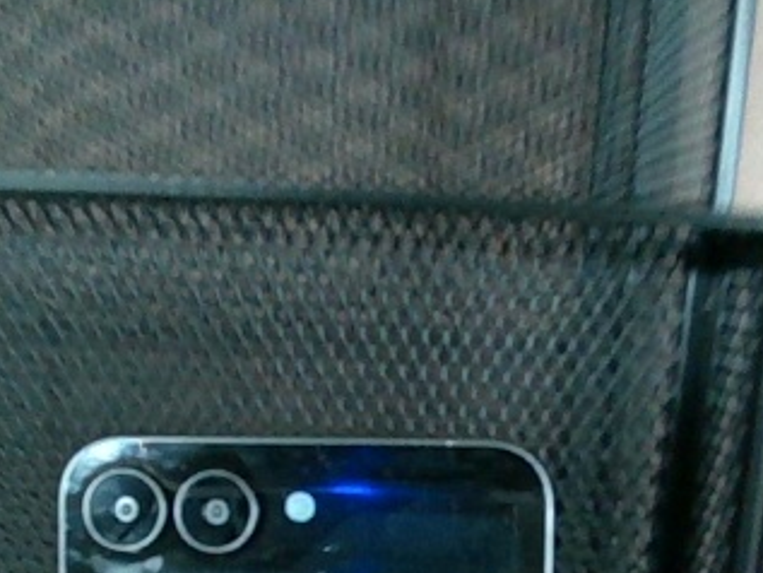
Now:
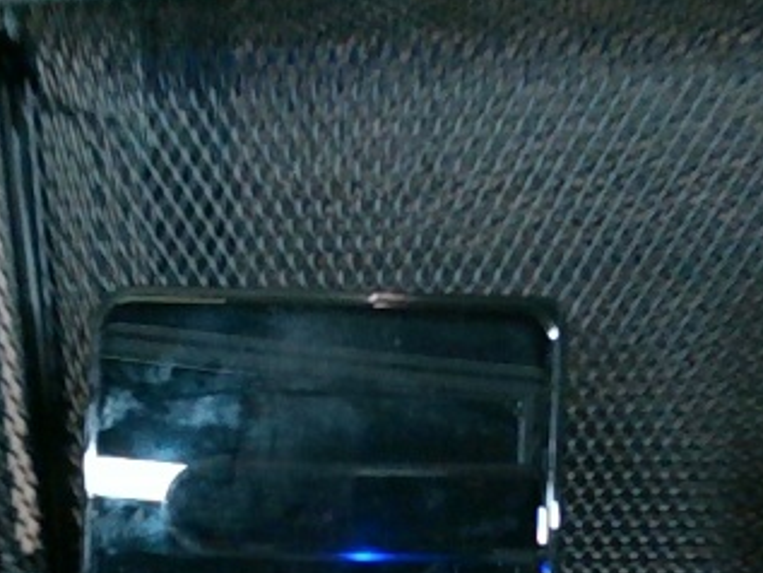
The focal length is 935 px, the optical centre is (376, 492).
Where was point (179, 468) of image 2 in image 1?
out of view
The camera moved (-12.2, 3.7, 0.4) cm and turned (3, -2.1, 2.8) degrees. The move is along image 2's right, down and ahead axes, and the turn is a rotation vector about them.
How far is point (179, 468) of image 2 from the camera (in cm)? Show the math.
Same point in image 1: out of view, so can't triangulate
Depth by eye ≈ 13.6 cm
